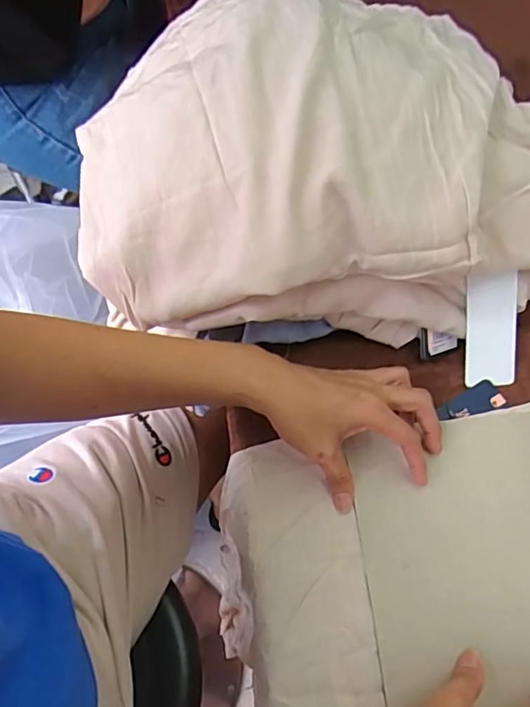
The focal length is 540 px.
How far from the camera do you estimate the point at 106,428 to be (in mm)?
548

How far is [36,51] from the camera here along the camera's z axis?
785 mm

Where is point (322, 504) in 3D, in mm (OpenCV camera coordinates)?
(47, 124, 426)

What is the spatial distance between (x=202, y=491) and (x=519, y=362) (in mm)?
368

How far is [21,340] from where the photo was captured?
377 millimetres

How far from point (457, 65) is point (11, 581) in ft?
1.656

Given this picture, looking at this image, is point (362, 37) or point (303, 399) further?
point (362, 37)

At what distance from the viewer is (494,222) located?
437 mm

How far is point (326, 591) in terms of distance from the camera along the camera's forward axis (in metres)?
0.394

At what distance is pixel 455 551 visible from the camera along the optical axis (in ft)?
1.323

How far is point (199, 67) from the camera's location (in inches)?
17.45

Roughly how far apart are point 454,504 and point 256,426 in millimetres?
175

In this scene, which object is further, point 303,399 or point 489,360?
point 489,360

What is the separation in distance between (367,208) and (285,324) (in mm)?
114

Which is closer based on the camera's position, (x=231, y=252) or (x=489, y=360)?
(x=231, y=252)

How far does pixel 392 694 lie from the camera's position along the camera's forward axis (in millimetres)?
362

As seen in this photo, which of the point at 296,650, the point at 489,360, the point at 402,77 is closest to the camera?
the point at 296,650

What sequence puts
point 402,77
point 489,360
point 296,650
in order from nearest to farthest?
point 296,650 → point 402,77 → point 489,360

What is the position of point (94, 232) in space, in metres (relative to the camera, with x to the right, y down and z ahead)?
(-0.136, -0.094, 0.454)

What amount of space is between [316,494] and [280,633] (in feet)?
0.362

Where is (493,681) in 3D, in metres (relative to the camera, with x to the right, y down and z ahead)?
(0.168, 0.240, 0.363)

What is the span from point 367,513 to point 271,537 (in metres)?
0.081

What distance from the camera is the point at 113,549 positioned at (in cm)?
47.1
